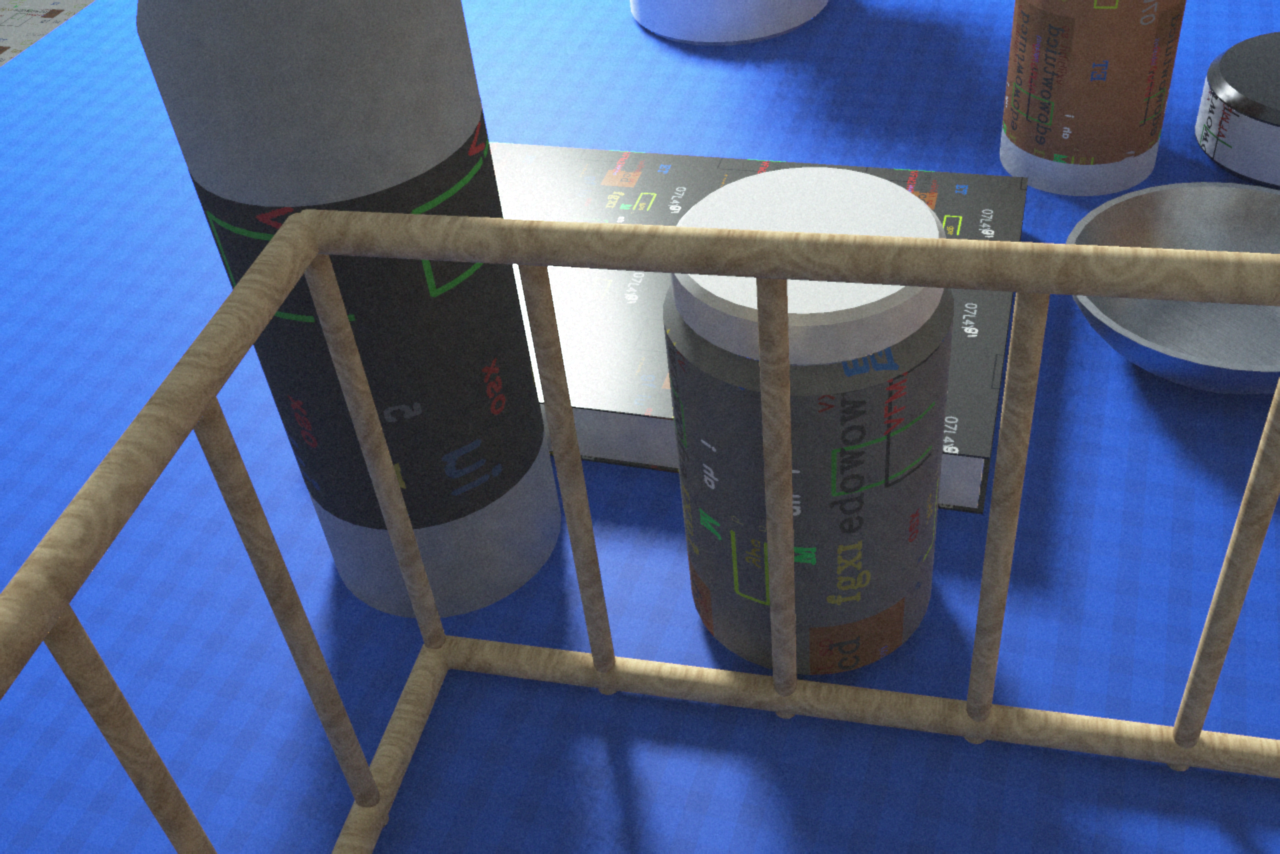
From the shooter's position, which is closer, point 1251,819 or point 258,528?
point 258,528

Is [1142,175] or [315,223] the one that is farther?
[1142,175]

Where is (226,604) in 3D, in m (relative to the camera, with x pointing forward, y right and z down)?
(0.415, -0.133, 0.057)

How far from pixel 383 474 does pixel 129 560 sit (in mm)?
151

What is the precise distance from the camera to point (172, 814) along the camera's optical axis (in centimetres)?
24.9

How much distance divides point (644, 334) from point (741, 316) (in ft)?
0.56

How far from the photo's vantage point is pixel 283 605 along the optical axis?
28.7 cm

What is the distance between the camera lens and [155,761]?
0.24 m

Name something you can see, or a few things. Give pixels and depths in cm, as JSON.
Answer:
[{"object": "jar", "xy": [838, 427], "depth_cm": 30.3}]

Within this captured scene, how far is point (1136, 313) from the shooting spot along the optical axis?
1.557ft

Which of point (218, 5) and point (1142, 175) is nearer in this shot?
point (218, 5)

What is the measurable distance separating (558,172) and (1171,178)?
260 millimetres

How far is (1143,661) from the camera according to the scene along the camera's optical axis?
1.198ft

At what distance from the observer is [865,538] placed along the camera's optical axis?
0.33m

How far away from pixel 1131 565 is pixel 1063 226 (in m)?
0.18

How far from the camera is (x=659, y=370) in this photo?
17.43 inches

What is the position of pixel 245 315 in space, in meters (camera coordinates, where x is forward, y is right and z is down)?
(0.258, -0.079, -0.022)

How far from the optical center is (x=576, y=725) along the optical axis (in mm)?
367
